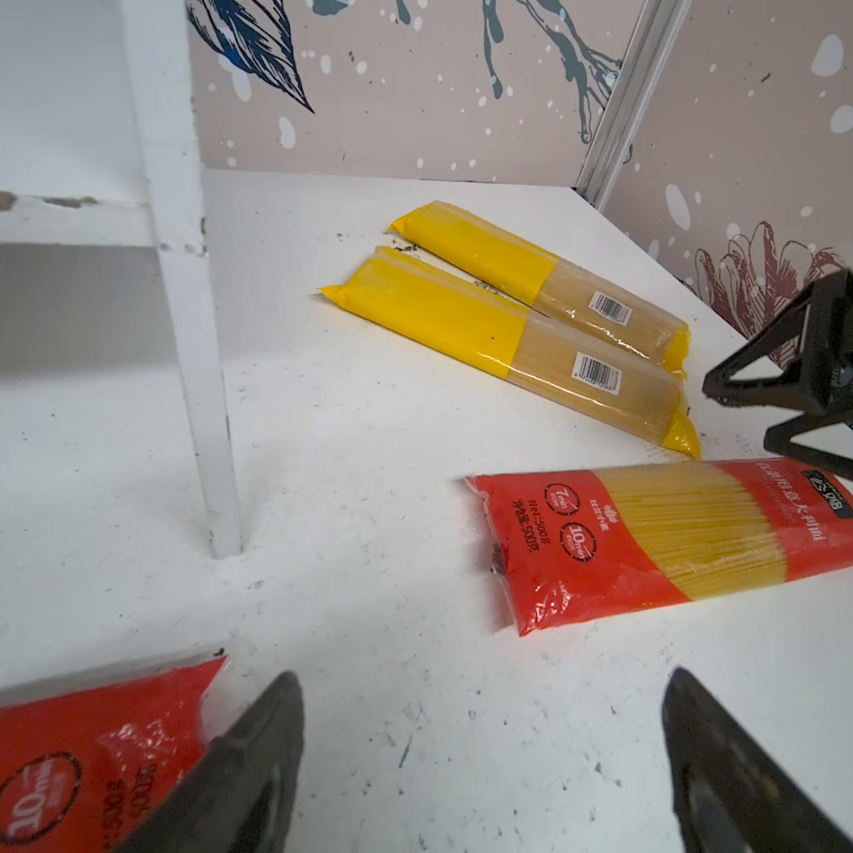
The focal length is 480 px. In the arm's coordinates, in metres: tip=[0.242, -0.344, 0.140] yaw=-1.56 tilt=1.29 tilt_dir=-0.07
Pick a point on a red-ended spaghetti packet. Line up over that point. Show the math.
Red-ended spaghetti packet: at (613, 540)
Where the gripper would land: (379, 821)
Error right in the picture ≈ 0.109 m
Error up in the picture ≈ 0.116 m
Picture right, in the arm's axes = (cos(yaw), sin(yaw)) = (cos(-1.56), sin(-1.56)) = (0.011, -1.000)
Picture up, in the arm's axes = (-sin(yaw), cos(yaw)) = (1.000, 0.011)
Move = error right × picture right + error up × picture up = 0.109 × (0.011, -1.000) + 0.116 × (1.000, 0.011) = (0.117, -0.108) m
New position = tip + move = (0.242, -0.344) + (0.117, -0.108) = (0.359, -0.452) m
Distance to move = √(0.117² + (-0.108)²) = 0.159 m
Lined up already (within 0.02 m)? 0.159 ≥ 0.02, so no
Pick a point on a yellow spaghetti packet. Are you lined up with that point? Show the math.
Yellow spaghetti packet: at (570, 294)
Where the gripper would land: (379, 821)
Error right in the picture ≈ 0.120 m
Error up in the picture ≈ 0.360 m
Picture right, in the arm's axes = (cos(yaw), sin(yaw)) = (cos(-1.56), sin(-1.56)) = (0.011, -1.000)
Picture up, in the arm's axes = (-sin(yaw), cos(yaw)) = (1.000, 0.011)
Move = error right × picture right + error up × picture up = 0.120 × (0.011, -1.000) + 0.360 × (1.000, 0.011) = (0.361, -0.116) m
New position = tip + move = (0.242, -0.344) + (0.361, -0.116) = (0.603, -0.460) m
Distance to move = √(0.361² + (-0.116)²) = 0.379 m
Lined up (within 0.02 m)? 0.379 ≥ 0.02, so no
